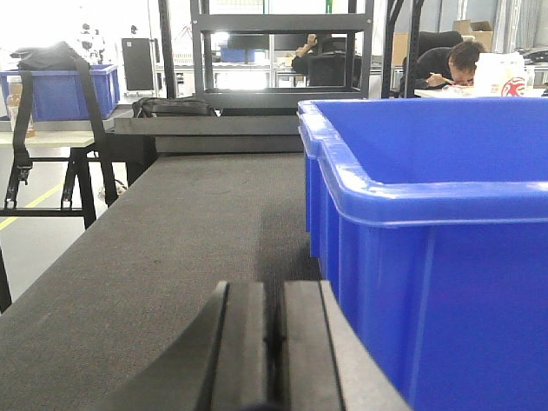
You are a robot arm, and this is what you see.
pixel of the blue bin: (440, 257)
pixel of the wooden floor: Wooden floor not found.
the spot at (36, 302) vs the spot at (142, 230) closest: spot at (36, 302)
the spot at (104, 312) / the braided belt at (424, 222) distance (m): Not in frame.
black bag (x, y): (171, 107)
